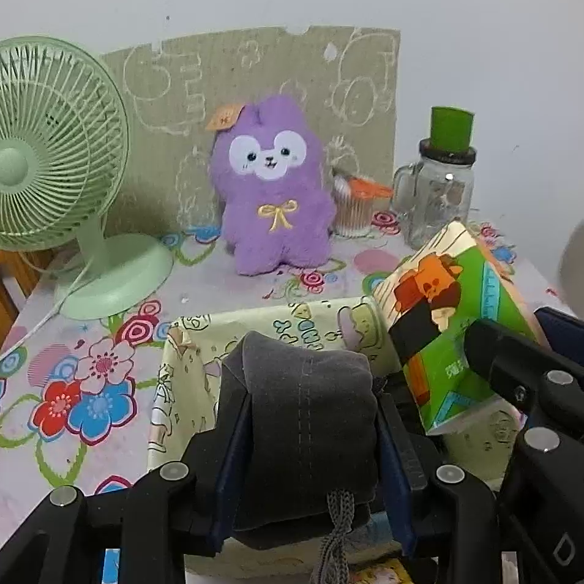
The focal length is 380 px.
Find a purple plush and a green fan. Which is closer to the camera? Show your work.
Purple plush: at (264, 169), depth ≈ 41.0 cm
Green fan: at (29, 139), depth ≈ 22.7 cm
Compare the depths: 22.7 < 41.0
Closer to the camera: green fan
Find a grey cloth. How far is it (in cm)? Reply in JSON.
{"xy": [311, 399], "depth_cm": 10.9}
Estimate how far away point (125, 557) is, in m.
0.049
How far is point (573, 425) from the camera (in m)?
0.062
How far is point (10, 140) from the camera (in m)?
0.217
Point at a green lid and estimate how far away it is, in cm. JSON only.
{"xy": [451, 125], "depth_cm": 37.8}
